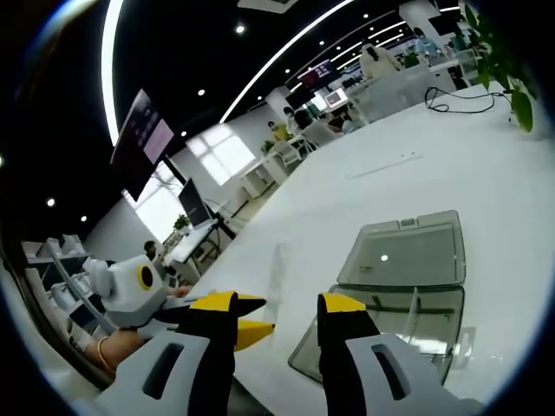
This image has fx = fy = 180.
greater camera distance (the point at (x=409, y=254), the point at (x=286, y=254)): The point at (x=286, y=254).
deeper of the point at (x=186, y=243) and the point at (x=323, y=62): The point at (x=323, y=62).
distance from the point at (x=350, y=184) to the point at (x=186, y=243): 91.7 cm.
